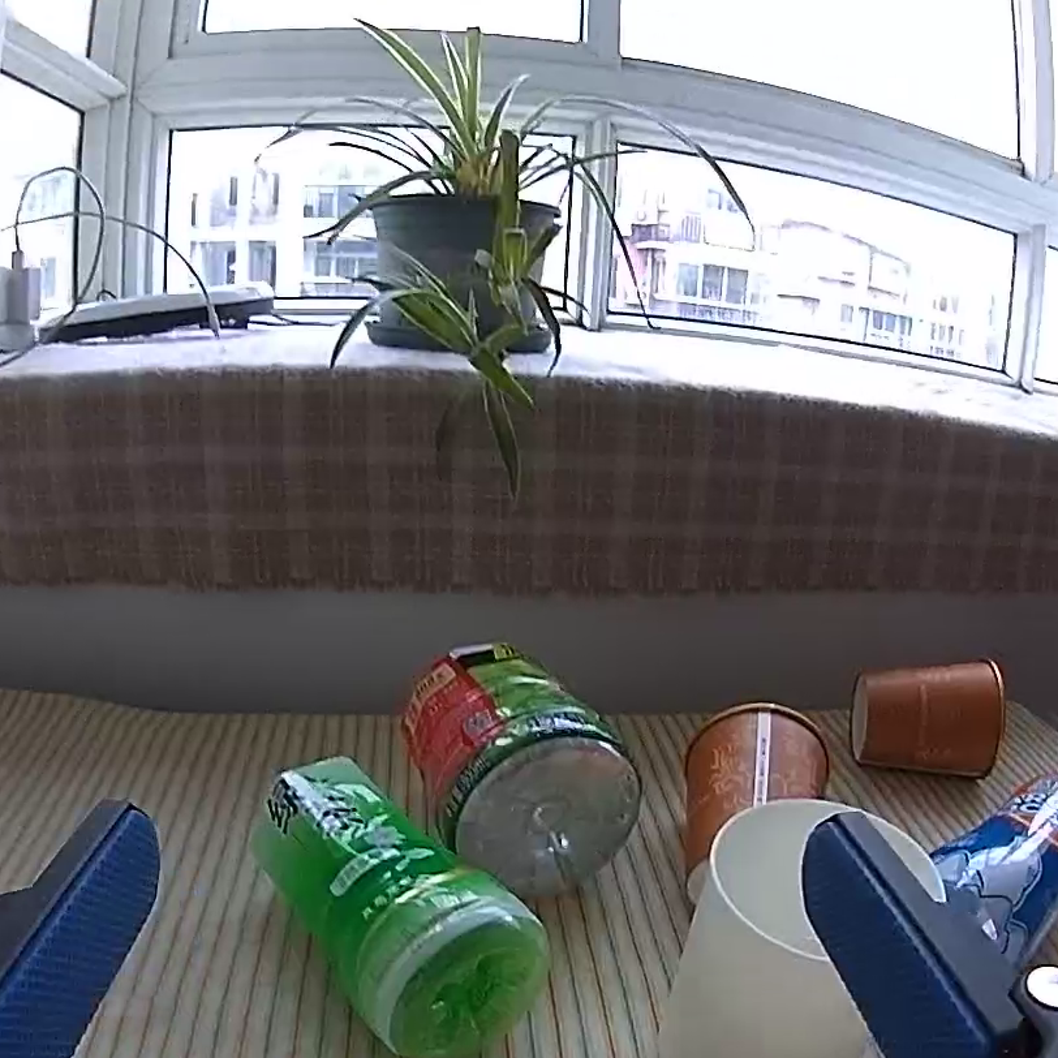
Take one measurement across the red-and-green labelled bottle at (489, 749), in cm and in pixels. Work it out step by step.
Actual span ≈ 11.8 cm
Edges: (414, 683), (611, 858)
Span in pixels = √((611 - 414)² + (858 - 683)²) = 264 px
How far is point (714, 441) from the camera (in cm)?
46.6
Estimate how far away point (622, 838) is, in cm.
32.4
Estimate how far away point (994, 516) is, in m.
0.502
